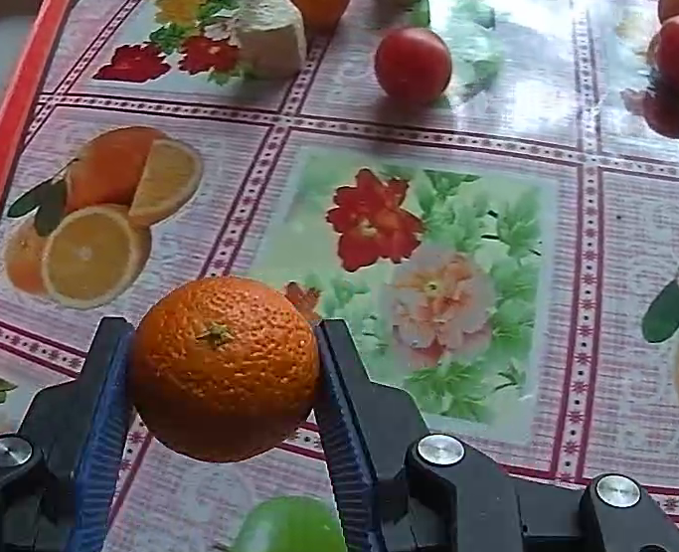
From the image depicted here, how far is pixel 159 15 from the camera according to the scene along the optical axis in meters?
0.300

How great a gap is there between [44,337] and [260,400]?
129 millimetres

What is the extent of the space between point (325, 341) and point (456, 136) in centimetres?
13.9

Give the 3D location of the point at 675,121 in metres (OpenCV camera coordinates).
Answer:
(0.142, -0.056, 0.221)

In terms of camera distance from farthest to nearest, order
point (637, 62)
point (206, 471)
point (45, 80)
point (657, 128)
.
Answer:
1. point (45, 80)
2. point (637, 62)
3. point (657, 128)
4. point (206, 471)

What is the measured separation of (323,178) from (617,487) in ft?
0.546

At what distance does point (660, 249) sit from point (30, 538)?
199 millimetres

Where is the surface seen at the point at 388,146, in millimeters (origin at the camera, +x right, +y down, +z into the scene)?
(19, -49, 230)

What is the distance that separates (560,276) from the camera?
0.630ft

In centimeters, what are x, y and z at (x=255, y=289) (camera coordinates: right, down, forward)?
(-1.5, 0.3, 11.3)

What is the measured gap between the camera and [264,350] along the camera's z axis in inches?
4.09

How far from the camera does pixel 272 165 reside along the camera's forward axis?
0.230 m

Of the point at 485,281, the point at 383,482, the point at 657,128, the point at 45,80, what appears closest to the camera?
the point at 383,482

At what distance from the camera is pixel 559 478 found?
0.158 metres

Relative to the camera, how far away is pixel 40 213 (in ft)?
0.752

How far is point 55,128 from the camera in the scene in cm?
25.9

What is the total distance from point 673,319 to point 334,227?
4.76 inches

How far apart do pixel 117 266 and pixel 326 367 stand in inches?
5.09

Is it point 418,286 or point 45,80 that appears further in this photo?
point 45,80

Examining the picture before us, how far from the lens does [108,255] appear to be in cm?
21.4

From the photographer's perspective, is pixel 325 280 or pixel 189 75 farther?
pixel 189 75

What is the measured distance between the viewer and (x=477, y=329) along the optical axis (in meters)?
0.185

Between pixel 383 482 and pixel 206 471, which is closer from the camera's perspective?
pixel 383 482
